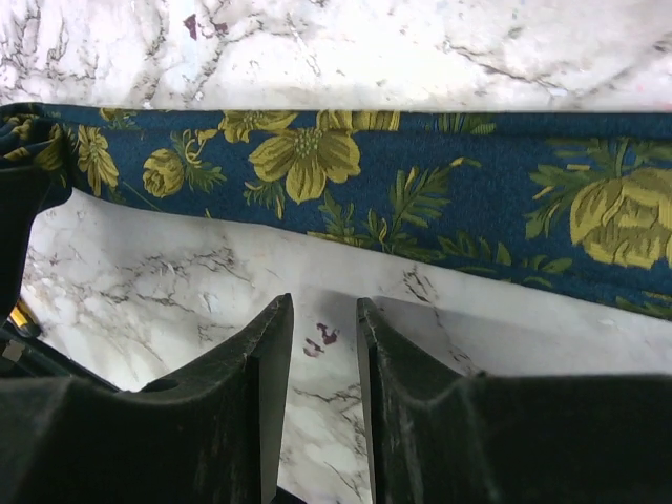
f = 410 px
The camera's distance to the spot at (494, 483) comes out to 31 mm.
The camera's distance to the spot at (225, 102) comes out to 165 mm.
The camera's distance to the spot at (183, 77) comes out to 174 mm.
